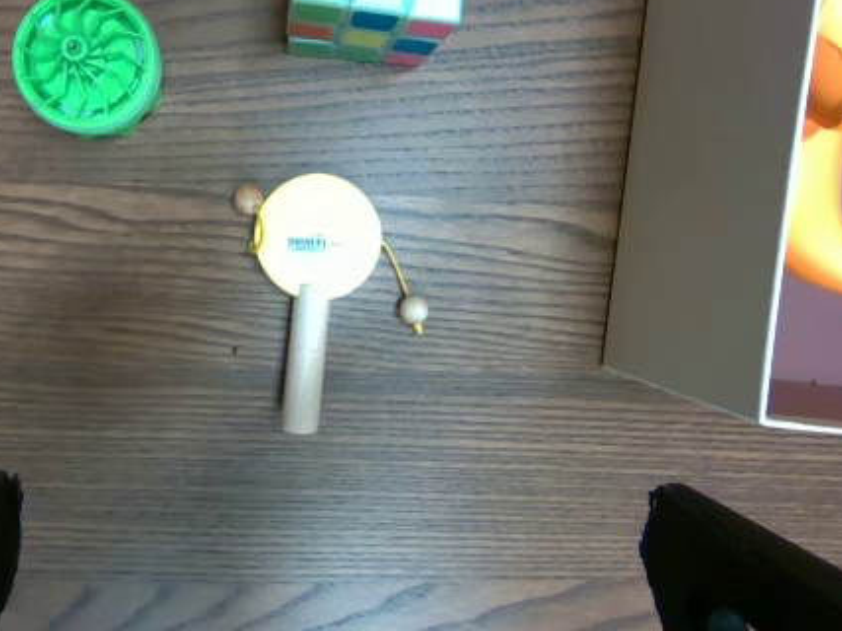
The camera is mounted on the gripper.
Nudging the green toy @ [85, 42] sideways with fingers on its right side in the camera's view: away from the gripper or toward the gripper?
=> away from the gripper
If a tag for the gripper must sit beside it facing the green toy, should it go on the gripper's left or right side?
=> left
